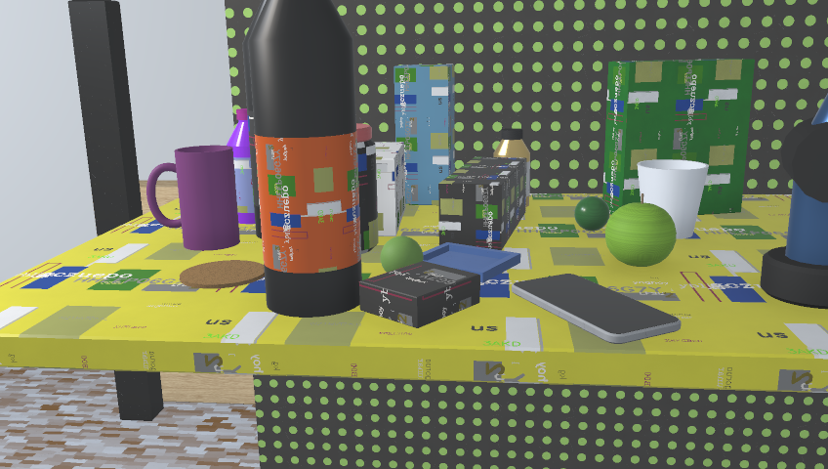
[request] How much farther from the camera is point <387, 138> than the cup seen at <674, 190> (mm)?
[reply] 574
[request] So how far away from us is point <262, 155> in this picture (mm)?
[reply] 628
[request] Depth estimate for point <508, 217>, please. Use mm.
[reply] 879
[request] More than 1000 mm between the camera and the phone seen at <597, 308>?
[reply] no
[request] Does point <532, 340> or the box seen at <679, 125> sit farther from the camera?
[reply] box seen at <679, 125>
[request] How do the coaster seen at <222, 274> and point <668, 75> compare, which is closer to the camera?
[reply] coaster seen at <222, 274>
